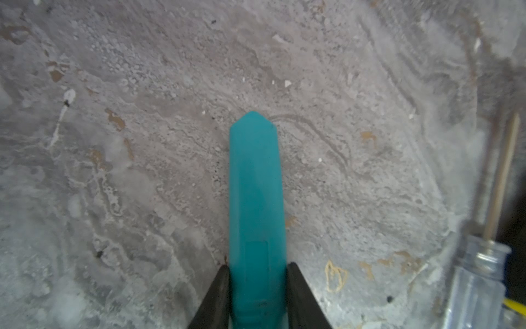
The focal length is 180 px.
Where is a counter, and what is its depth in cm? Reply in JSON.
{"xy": [114, 142], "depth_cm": 9.3}
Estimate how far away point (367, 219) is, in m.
0.104
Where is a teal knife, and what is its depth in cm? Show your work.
Location: (255, 185)
Edges: (229, 220), (284, 220)
Size in pixels = 284 - 229 = 55 px
Real size ≈ 2.6 cm
Depth = focal length * real size / size in pixels = 180 * 2.6 / 55 = 8.5 cm
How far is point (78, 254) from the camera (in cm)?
9.3
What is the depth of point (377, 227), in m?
0.104
